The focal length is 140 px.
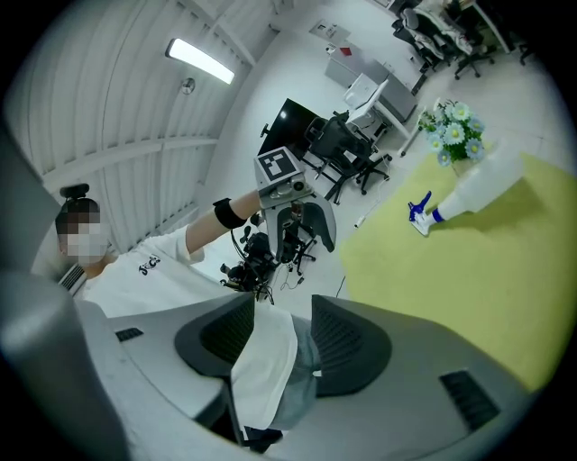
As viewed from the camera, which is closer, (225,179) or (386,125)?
(386,125)

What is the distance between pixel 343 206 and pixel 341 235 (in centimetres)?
55.3

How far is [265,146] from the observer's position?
6.589 ft

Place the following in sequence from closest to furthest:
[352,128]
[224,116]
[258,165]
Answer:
[258,165] < [352,128] < [224,116]

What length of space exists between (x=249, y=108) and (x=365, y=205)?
8.509 feet

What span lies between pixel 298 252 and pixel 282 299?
0.894 meters

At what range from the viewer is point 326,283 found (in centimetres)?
158.7

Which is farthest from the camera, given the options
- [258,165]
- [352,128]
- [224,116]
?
[224,116]

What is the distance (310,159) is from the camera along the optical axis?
7.261ft

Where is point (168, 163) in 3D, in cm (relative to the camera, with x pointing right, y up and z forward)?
(-189.8, 105.9, 170.2)

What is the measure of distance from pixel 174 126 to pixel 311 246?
9.566 ft

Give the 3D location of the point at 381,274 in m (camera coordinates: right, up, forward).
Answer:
(0.269, -0.128, 0.318)

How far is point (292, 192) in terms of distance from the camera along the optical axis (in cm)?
24.3

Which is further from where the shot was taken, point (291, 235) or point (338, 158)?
point (291, 235)

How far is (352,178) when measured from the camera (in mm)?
2180

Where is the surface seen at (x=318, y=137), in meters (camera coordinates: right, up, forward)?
(0.381, 0.999, 1.313)

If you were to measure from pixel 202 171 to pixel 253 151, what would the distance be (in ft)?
4.292

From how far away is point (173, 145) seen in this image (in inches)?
56.76

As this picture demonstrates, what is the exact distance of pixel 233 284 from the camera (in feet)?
9.525

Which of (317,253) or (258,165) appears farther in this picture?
(317,253)

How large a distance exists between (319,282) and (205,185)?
10.326 ft

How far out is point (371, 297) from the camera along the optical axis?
0.308 m

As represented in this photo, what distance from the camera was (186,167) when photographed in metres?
2.187
